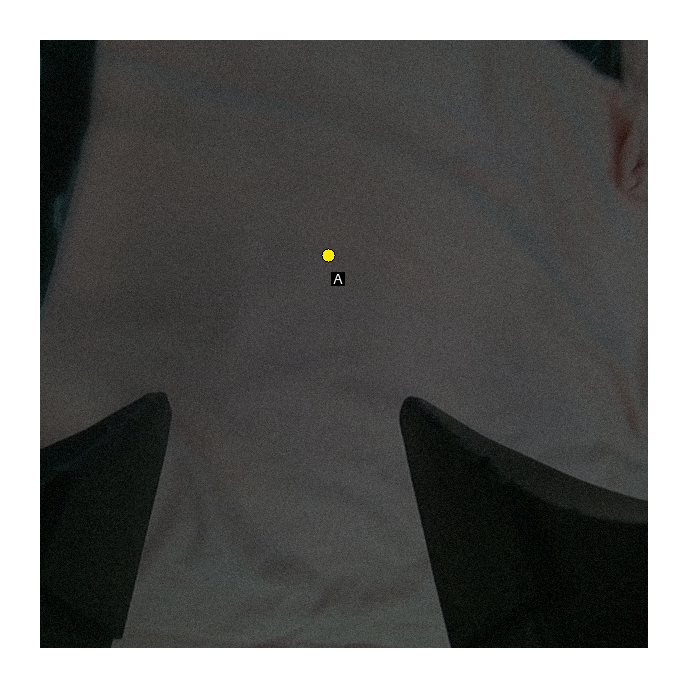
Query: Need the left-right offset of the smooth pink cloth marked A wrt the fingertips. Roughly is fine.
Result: 2 centimetres to the right, roughly.
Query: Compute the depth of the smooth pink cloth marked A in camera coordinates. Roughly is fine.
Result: Estimated at 27 centimetres.
